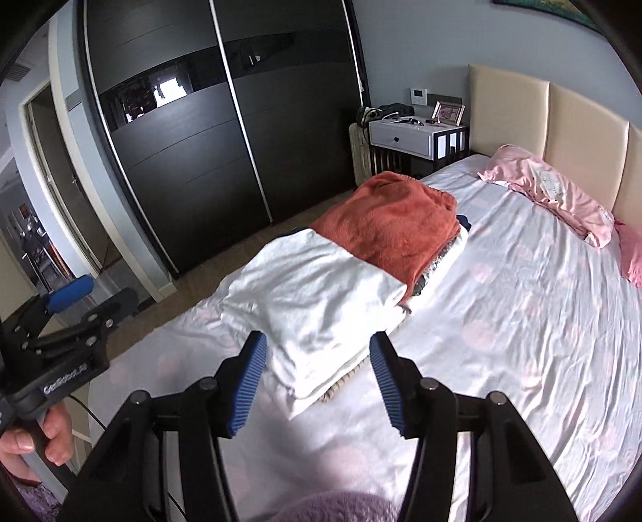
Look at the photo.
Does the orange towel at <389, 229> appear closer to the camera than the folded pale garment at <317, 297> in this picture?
No.
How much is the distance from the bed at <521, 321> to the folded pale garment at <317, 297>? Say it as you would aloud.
Four hundred twenty-six millimetres.
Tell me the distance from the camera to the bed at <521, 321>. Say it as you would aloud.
Three hundred seventy millimetres.
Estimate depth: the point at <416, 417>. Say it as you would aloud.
Sixty-eight millimetres.
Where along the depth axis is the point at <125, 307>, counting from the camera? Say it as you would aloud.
One hundred thirty-five millimetres.
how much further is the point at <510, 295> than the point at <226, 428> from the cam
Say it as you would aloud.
Three hundred fifty-four millimetres.
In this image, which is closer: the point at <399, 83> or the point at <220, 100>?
The point at <220, 100>.
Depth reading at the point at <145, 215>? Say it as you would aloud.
One thousand one hundred nineteen millimetres.
